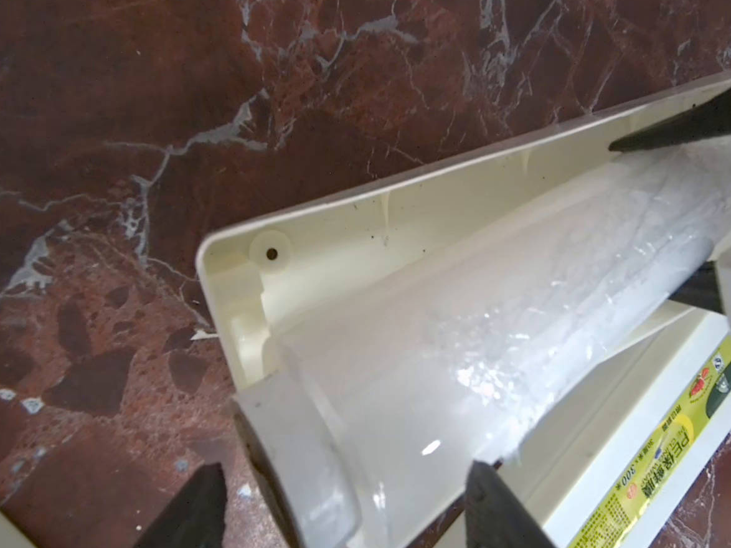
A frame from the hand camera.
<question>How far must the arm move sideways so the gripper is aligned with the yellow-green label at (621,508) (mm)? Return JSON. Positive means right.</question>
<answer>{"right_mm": 146}</answer>
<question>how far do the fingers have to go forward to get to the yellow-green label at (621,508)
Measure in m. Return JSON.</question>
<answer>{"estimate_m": 0.076}</answer>
